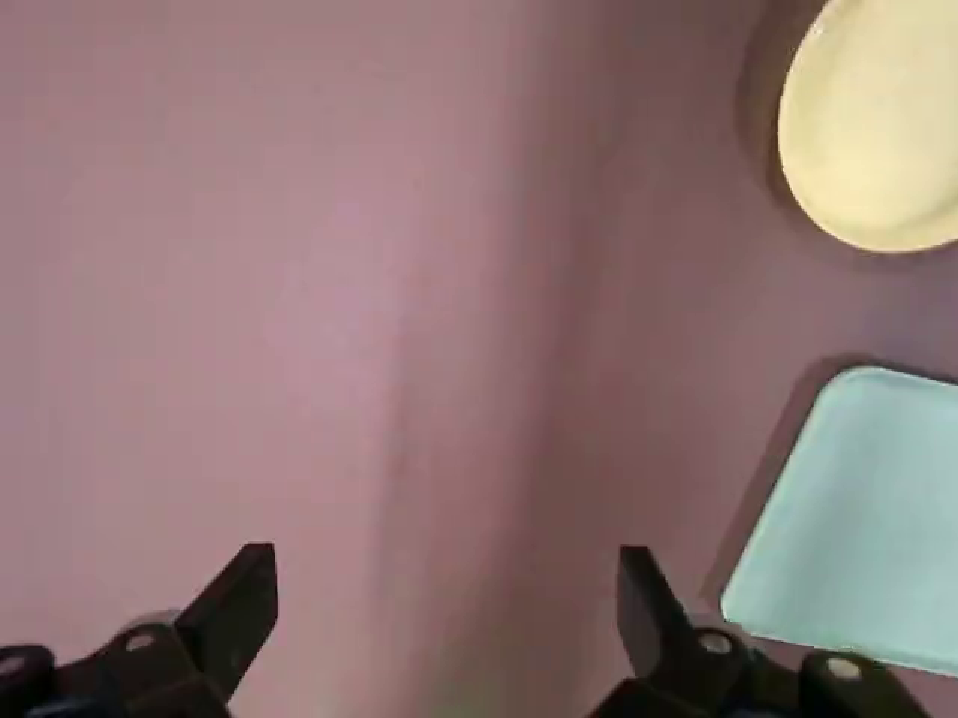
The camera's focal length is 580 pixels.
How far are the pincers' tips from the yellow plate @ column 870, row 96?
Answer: About 41.0 centimetres.
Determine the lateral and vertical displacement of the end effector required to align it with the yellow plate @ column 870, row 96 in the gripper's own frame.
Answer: Right: 25.7 centimetres, up: 19.8 centimetres.
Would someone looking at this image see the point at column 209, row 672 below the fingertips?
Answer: Yes.
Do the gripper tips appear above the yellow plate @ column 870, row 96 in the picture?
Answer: No.
